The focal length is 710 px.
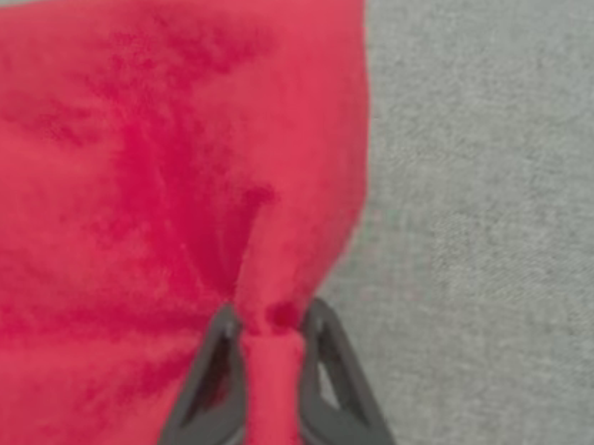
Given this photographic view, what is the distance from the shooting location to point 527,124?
0.205m

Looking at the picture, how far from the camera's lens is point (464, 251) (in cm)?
17.1

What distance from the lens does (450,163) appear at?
0.626 ft

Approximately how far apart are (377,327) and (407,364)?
0.035 ft

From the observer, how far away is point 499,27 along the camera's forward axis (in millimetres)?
240

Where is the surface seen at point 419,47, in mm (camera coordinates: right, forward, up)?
(38, 227, 54)

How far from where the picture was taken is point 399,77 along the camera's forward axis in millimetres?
215

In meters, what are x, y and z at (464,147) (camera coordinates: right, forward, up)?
(0.045, 0.196, 0.020)

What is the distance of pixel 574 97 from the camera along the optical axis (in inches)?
8.53

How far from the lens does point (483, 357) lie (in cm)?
15.3

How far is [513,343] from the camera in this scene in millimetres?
156

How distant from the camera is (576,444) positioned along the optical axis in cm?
14.2

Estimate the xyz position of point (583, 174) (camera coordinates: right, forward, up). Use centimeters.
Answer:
(7.6, 19.4, 1.2)
